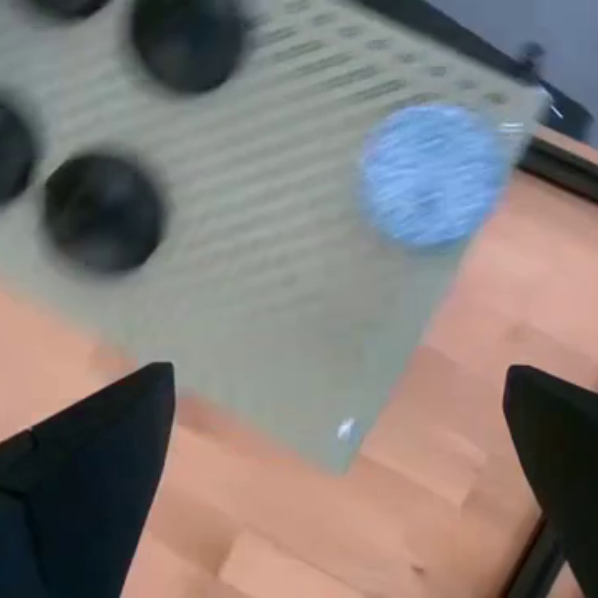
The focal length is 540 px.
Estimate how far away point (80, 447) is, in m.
0.069
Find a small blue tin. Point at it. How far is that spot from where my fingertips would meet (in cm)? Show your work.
Where the fingertips would meet: at (348, 387), depth ≈ 10.9 cm
Small blue tin: at (434, 175), depth ≈ 22.9 cm
Ahead = object depth - fingertip depth = 22.9 - 10.9 = 12.0 cm
Right of the fingertips ≈ 4.8 cm
Down from the fingertips ≈ -7.0 cm
Distance = sqrt(ahead^2 + right^2 + down^2) = sqrt(12.0^2 + 4.8^2 + (-7.0)^2) = 14.7 cm
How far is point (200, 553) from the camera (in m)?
0.418
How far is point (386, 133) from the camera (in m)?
0.232
